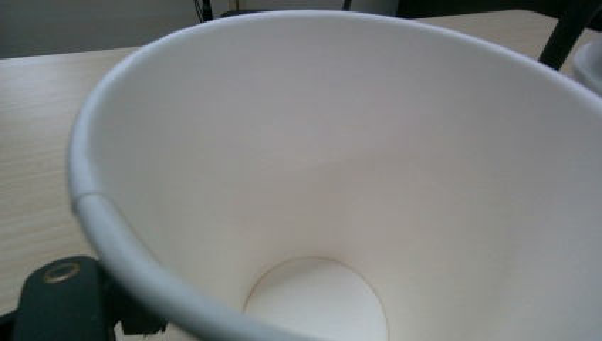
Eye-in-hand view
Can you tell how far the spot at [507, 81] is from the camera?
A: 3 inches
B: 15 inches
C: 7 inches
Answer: A
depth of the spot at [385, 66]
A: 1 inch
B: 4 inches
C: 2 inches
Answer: B
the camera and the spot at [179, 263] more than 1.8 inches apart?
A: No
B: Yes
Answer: B
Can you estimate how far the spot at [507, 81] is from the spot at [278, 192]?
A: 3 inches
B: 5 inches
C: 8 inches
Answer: A
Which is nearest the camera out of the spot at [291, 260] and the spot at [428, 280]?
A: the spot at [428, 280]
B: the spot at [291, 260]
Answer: A
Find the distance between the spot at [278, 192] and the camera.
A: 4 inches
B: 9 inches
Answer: A
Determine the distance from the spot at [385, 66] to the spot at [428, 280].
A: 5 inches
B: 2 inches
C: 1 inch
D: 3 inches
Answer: D
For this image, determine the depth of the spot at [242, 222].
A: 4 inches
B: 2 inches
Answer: A
